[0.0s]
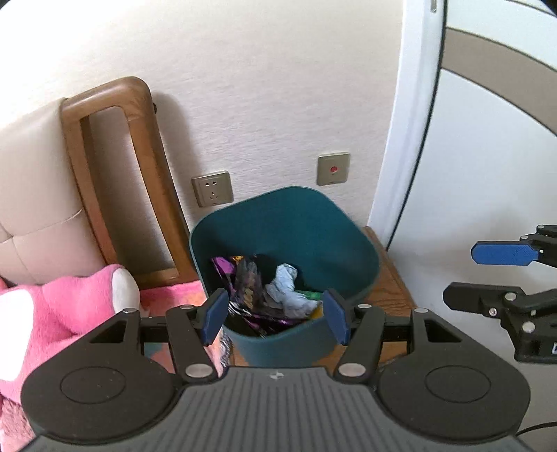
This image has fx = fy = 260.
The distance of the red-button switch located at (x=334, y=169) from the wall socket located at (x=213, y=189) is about 291 millimetres.
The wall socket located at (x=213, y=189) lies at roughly 585 millimetres from the camera.
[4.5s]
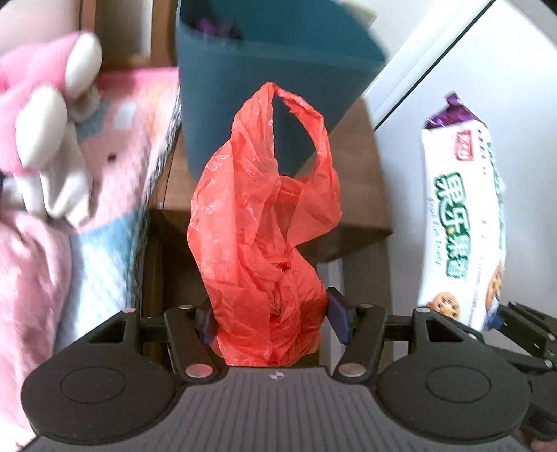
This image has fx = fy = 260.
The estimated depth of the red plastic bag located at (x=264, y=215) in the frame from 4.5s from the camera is 107 millimetres.
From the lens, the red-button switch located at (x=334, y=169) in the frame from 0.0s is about 607 millimetres away.
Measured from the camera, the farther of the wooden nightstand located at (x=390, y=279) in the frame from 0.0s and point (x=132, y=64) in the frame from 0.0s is the wooden nightstand located at (x=390, y=279) in the frame from 0.0s.
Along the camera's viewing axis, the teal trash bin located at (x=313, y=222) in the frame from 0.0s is 424 millimetres out.
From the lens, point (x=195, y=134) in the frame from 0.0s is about 488 millimetres away.
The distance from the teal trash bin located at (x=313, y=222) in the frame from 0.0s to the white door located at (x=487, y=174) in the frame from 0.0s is 338 millimetres.
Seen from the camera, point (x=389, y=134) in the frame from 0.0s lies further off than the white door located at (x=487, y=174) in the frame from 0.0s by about 209 millimetres.
